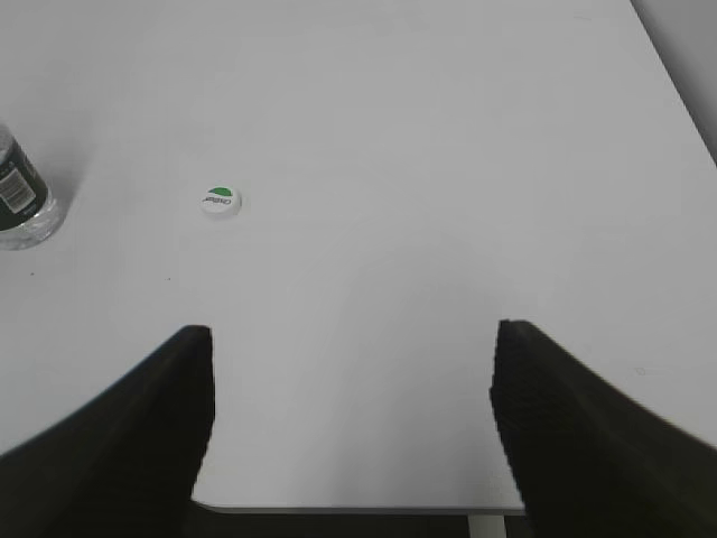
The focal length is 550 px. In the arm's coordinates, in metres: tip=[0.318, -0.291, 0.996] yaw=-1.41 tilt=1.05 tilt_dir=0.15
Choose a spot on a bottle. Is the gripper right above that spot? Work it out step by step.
Bottle: at (30, 215)
Going straight down, the gripper lands at: (344, 535)
Offset right in the picture ≈ -0.231 m
Offset up in the picture ≈ 0.215 m
Picture right, in the arm's axes = (cos(yaw), sin(yaw)) = (cos(-1.41), sin(-1.41)) = (0.160, -0.987)
Picture up, in the arm's axes = (-sin(yaw), cos(yaw)) = (0.987, 0.160)
Move = offset right × picture right + offset up × picture up = -0.231 × (0.160, -0.987) + 0.215 × (0.987, 0.160) = (0.175, 0.262) m
Goal = tip + move = (0.318, -0.291) + (0.175, 0.262) = (0.493, -0.029) m
Length of the move = √(0.175² + 0.262²) = 0.315 m
Lined up (within 0.02 m)? 0.315 ≥ 0.02, so no
